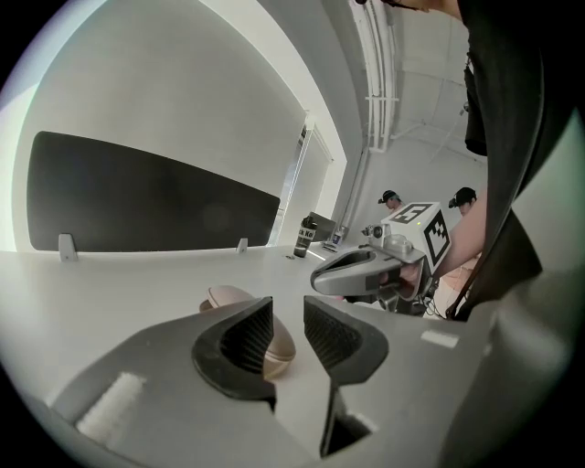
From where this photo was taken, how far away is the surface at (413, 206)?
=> Approx. 16.3cm.
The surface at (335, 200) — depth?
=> Approx. 163.4cm.
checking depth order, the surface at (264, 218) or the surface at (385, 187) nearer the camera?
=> The surface at (264, 218).
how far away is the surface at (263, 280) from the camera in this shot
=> Approx. 38.3cm.
